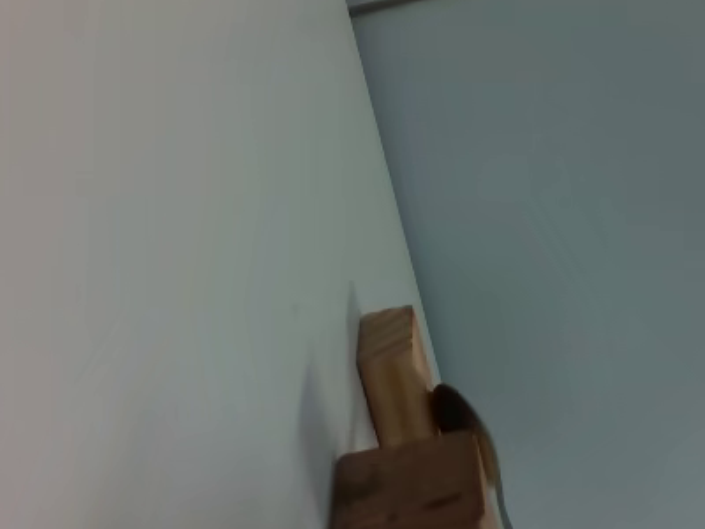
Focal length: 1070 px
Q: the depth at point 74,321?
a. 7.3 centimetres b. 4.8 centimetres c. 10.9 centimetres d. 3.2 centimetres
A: c
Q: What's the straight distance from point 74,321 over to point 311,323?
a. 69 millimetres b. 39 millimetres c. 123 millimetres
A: c
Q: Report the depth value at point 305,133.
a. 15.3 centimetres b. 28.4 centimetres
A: b
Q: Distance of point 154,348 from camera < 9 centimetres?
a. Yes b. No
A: b
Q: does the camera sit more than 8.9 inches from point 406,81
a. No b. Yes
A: b
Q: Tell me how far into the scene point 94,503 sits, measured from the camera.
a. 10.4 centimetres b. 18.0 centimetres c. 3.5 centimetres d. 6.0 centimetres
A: a
